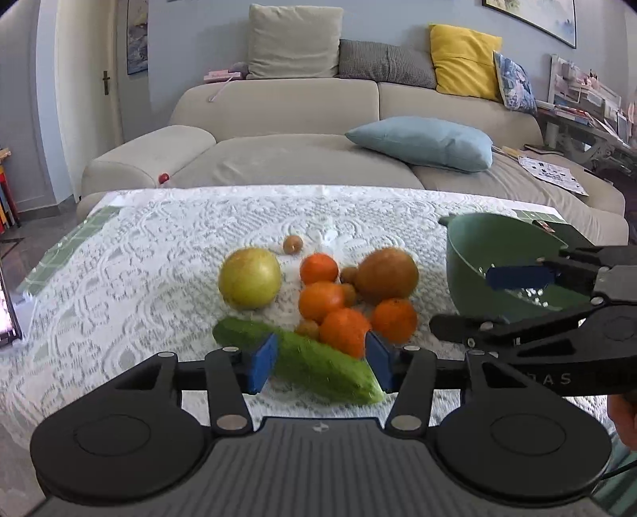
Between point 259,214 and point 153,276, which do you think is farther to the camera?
point 259,214

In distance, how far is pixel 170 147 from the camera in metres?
0.896

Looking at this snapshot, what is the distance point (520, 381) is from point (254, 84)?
1.458m

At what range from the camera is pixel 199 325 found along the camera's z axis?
29.2cm

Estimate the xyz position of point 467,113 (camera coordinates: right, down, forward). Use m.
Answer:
(0.725, -0.748, 1.196)

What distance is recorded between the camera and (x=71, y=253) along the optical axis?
402 millimetres

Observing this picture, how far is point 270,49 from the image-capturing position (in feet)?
3.661

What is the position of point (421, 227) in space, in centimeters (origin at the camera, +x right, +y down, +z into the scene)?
(17.2, -6.5, 48.5)

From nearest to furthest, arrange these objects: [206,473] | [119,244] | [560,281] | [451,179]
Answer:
[206,473] < [560,281] < [119,244] < [451,179]

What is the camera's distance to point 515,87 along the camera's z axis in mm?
1094

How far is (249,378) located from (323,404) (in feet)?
0.482

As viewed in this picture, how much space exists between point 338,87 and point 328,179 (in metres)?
0.796

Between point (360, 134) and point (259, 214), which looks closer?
point (259, 214)

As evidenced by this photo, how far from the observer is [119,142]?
7.531 feet

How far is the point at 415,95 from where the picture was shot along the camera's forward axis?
1.188 metres

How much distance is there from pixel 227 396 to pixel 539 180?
1155 millimetres

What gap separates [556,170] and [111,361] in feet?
4.906

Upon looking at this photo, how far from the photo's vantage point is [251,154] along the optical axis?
0.825 meters

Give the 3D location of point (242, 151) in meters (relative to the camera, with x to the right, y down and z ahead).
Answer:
(-0.245, -0.361, 0.869)

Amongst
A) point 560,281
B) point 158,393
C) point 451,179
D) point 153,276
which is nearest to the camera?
point 158,393

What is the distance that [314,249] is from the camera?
16.38 inches

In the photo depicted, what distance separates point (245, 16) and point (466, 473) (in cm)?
172.5

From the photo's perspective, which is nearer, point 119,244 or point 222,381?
point 222,381
